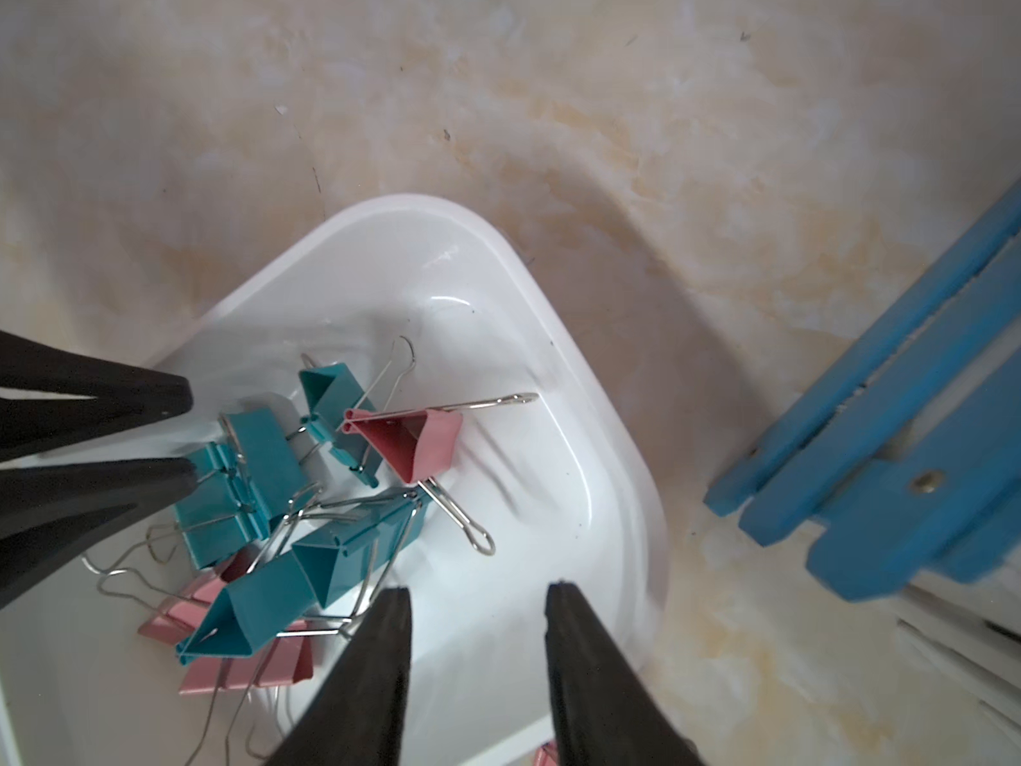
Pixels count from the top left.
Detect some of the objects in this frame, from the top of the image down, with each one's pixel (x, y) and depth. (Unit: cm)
- teal binder clip: [330, 391], 16.1 cm
- pink binder clip: [446, 440], 17.9 cm
- teal binder clip: [335, 558], 15.5 cm
- teal binder clip: [251, 610], 16.1 cm
- pink binder clip: [181, 618], 20.2 cm
- pink binder clip: [287, 661], 18.9 cm

